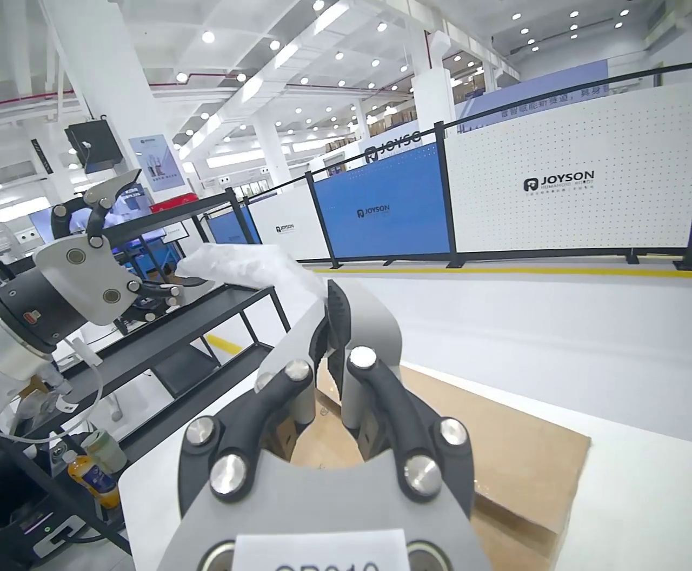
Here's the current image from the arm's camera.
Do you think the surface at <113, 235> or the surface at <316, 214> is closer to the camera?
Answer:
The surface at <113, 235>.
The surface at <113, 235> and the surface at <624, 428>: distance?
Answer:
Roughly 1.04 m.
At what distance from the camera does the surface at <365, 262> appear?
Answer:
Roughly 3.09 m.
Could you check which is nearer to the camera, the surface at <624, 428> or the surface at <567, 384>?
Answer:
The surface at <624, 428>.
I want to know how far the surface at <443, 204> is from the camera.
Answer:
Roughly 2.23 m.
